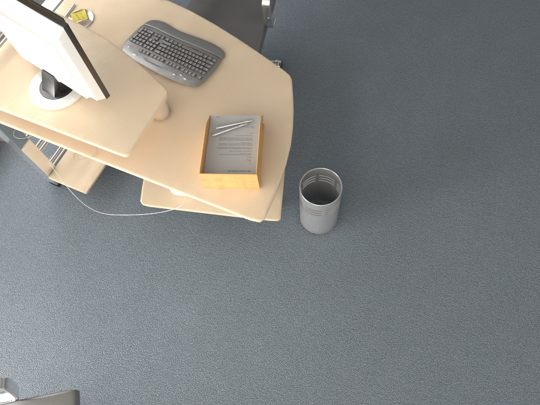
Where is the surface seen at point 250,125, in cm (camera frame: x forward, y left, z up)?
(192, 8, 32)

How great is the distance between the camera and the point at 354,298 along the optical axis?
239cm

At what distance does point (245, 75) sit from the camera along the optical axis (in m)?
2.13

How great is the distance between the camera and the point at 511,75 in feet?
9.60

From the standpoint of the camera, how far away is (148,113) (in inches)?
73.9

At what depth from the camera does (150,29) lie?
2.26 m

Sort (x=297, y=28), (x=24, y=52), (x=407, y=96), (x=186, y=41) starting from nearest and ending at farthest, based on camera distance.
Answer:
(x=24, y=52), (x=186, y=41), (x=407, y=96), (x=297, y=28)

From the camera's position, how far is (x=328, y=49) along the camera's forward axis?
3111mm

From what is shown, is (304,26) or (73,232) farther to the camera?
(304,26)

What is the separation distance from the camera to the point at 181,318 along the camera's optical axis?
2408 millimetres

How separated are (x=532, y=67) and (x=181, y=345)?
268 centimetres

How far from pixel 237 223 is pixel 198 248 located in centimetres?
26

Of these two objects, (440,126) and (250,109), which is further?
(440,126)

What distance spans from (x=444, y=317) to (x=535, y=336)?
428 mm

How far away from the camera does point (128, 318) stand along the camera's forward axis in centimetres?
243

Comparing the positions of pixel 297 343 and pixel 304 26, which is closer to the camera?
pixel 297 343

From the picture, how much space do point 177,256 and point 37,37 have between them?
1.31m

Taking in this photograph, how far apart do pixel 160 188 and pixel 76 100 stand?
65 cm

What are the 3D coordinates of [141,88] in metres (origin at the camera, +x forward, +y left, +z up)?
(1.93, 0.53, 0.47)

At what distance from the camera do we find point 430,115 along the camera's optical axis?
9.31 ft

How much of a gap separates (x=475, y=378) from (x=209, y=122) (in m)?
1.70

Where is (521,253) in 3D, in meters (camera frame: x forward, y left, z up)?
(2.44, -1.31, -0.27)

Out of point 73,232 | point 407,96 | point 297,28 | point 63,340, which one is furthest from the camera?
point 297,28
